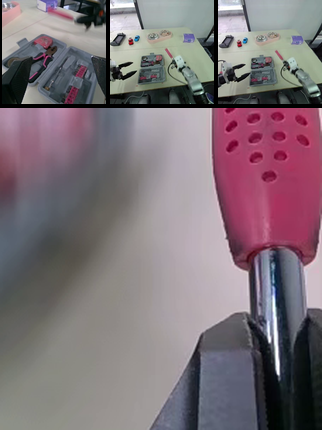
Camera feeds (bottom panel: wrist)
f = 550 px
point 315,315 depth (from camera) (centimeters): 9.0
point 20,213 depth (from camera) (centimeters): 16.4
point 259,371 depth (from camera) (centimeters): 7.2
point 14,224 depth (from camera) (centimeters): 16.3
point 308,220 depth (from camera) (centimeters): 10.0
